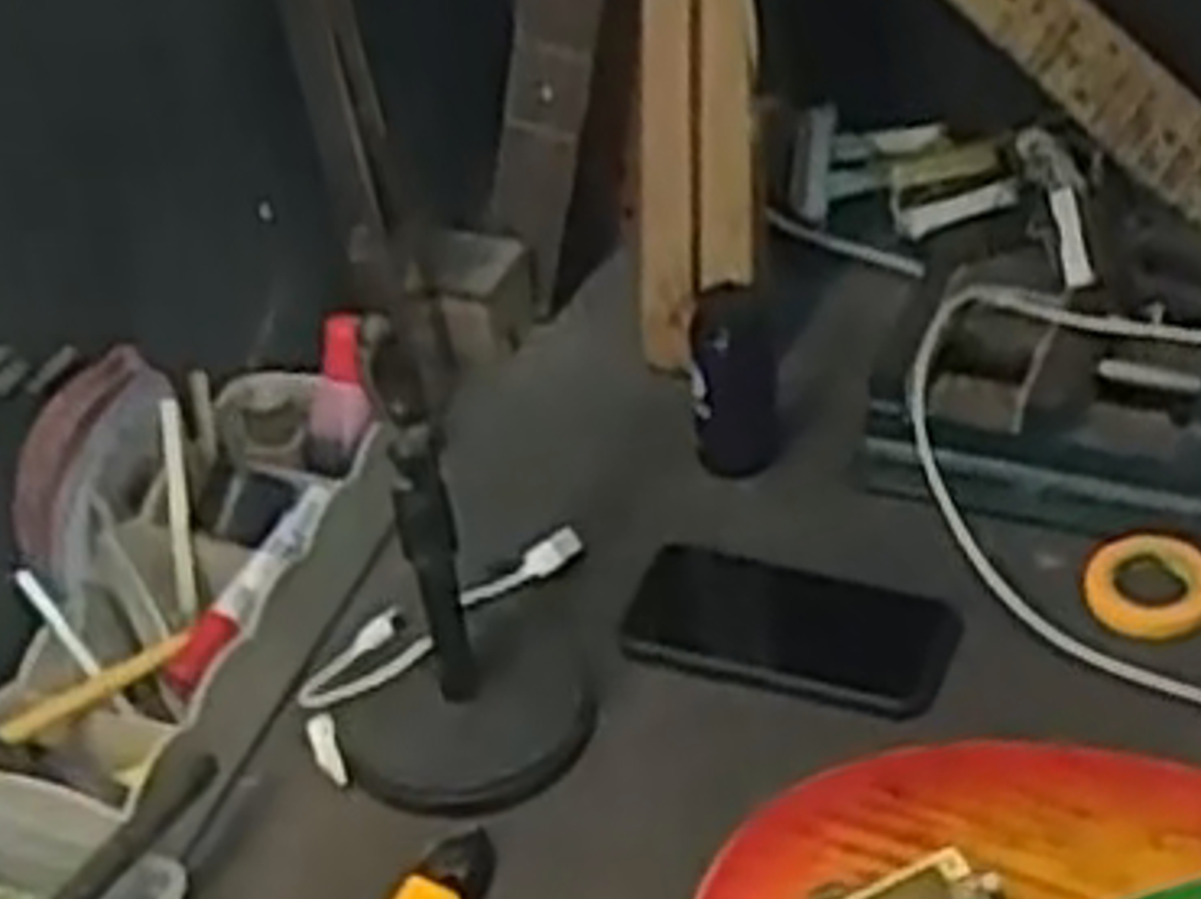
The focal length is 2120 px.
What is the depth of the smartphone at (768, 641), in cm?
98.6
